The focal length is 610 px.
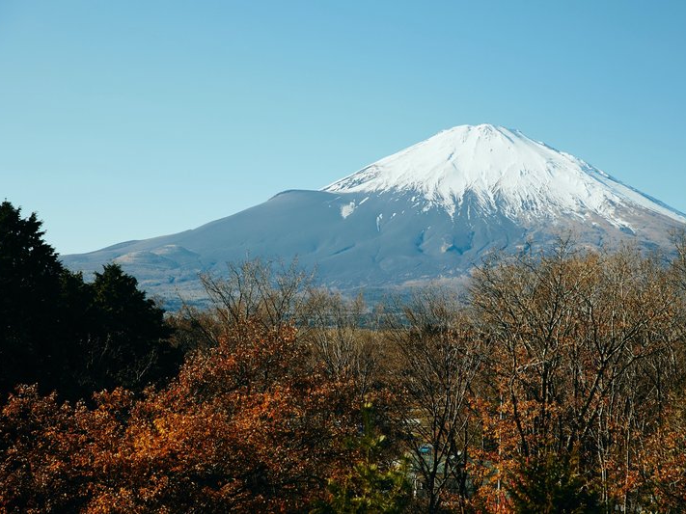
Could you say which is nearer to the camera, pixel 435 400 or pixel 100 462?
pixel 100 462

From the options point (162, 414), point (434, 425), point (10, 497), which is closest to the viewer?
point (10, 497)

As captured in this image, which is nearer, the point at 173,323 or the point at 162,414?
the point at 162,414

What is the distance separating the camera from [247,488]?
17.9m

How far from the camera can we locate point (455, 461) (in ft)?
81.3

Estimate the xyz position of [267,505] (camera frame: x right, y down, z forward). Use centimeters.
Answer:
(-214, 708, 1730)

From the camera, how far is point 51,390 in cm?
2422

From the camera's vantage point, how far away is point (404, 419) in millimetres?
30875

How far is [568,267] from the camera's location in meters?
32.6

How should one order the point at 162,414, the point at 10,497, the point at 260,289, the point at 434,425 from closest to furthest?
1. the point at 10,497
2. the point at 162,414
3. the point at 434,425
4. the point at 260,289

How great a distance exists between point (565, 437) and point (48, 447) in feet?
64.2

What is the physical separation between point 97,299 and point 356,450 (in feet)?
75.8

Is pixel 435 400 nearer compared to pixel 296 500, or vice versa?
pixel 296 500

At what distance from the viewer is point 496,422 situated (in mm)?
24194

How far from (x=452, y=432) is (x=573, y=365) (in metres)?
5.75

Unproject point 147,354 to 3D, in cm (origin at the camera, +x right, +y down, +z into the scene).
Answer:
(-1093, 545, 3416)

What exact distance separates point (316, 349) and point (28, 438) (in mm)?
34084

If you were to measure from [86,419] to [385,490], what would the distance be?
11531 millimetres

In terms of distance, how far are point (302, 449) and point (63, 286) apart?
19.5 metres

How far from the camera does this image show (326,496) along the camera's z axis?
68.4 ft

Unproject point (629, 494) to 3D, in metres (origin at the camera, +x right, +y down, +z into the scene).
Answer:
(12.64, 10.48, 26.39)

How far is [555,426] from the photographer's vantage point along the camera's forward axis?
1051 inches

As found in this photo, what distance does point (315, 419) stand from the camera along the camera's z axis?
1995cm
